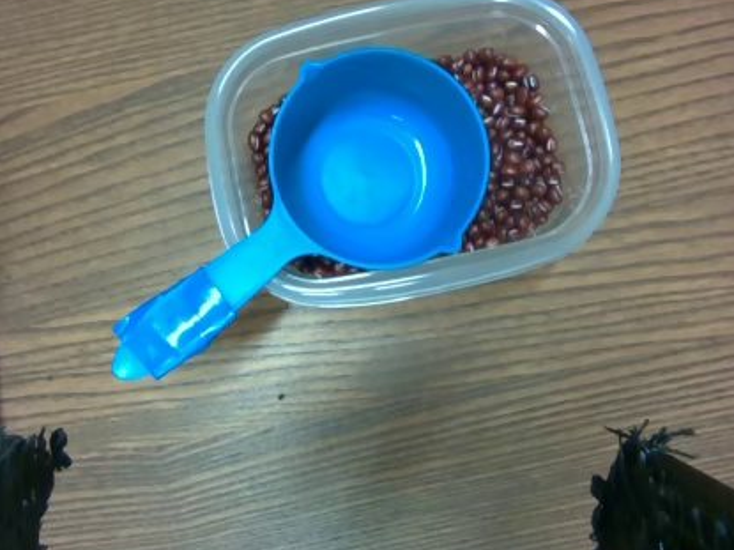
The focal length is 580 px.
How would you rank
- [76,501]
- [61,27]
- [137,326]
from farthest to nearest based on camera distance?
1. [61,27]
2. [76,501]
3. [137,326]

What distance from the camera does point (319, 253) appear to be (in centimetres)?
21.8

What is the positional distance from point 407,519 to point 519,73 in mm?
217

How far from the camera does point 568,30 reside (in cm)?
22.9

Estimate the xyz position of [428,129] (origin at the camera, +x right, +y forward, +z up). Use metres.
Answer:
(0.027, 0.257, 0.065)

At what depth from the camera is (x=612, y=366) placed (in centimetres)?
29.2

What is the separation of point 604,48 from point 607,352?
0.158 metres

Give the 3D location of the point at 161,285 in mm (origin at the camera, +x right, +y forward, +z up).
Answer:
(-107, 293, -5)

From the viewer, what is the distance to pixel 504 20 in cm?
23.7

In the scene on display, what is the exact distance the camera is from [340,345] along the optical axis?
0.292 meters

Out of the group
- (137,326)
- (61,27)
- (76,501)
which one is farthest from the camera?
(61,27)

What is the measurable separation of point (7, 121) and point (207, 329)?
0.637ft

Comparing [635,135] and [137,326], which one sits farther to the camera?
[635,135]

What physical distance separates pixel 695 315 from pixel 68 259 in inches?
12.71

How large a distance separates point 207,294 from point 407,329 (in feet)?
0.378

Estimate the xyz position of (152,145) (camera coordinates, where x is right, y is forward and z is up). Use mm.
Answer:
(-115, 299, 69)

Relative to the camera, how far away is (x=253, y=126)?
9.32 inches

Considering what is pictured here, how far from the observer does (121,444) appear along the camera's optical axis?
0.287 meters

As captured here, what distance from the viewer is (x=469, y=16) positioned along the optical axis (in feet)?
0.766

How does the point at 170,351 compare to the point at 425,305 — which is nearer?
the point at 170,351

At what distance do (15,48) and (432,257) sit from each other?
0.263m

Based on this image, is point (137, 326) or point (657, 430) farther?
point (657, 430)

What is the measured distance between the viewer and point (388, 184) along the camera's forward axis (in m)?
0.262
